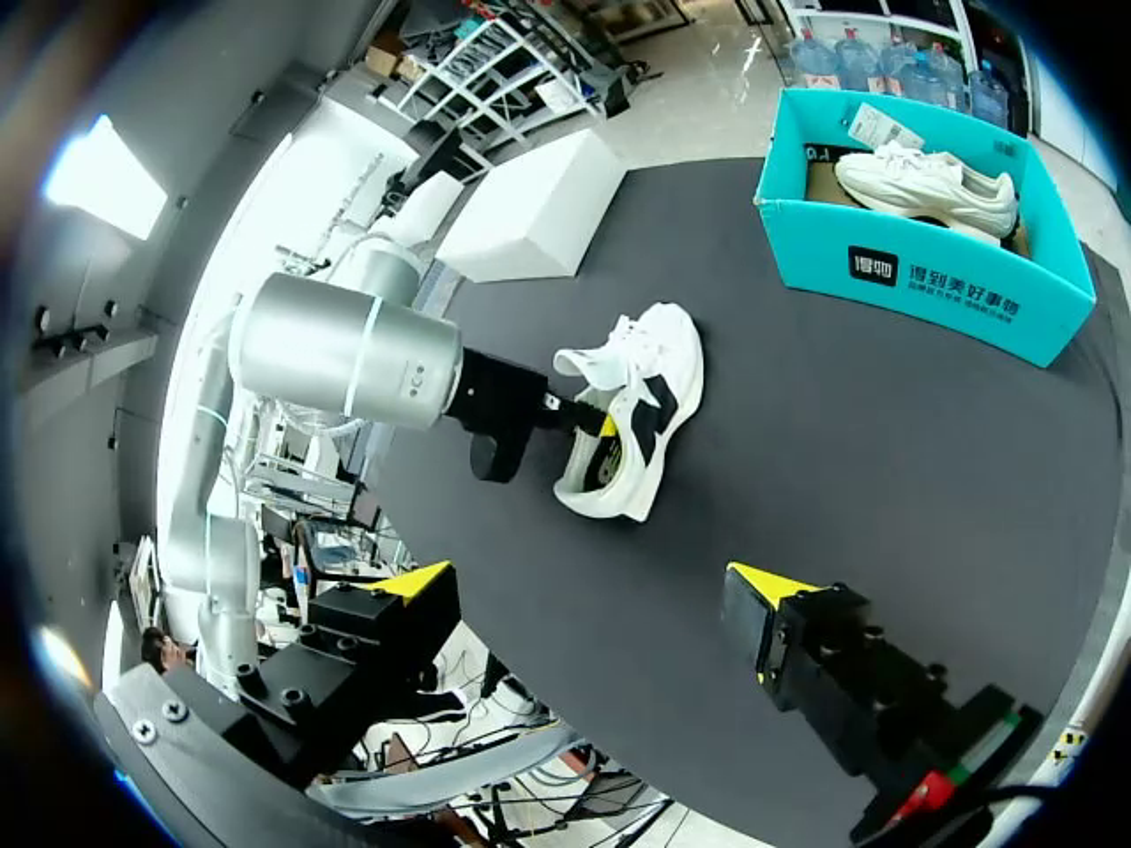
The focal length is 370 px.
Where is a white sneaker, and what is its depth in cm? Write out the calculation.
Pixel: (645, 371)
Endpoints: (627, 514), (629, 320)
Apparent span = sqrt((629 - 627)^2 + (514 - 320)^2) = 194 px
True span ≈ 24.1 cm
Depth = focal length * true span / apparent span = 370 * 24.1 / 194 = 46.0 cm
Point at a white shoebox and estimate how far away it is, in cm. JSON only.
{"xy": [527, 221], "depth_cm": 55.5}
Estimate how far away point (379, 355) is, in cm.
22.7
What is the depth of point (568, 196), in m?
0.58
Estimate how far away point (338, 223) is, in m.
2.67
